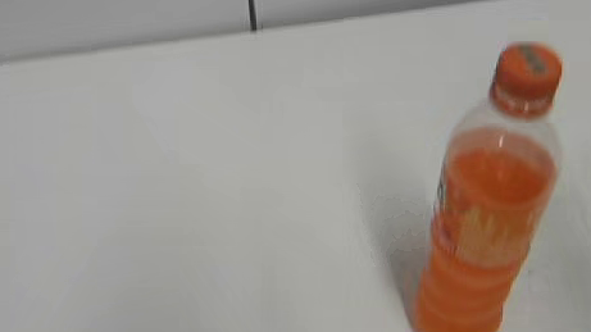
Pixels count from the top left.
Check whether the width of the cap near <530, 68> is under 0.07 m. Answer yes or no. yes
How far off is the bottle near <501, 162> from whoever took this picture, in meters? Answer in a sentence. It's about 0.322 m away.
Straight-line distance, the bottle near <501, 162> to the cap near <530, 68>, in meters? Tell me briefly. Just about 0.051 m.
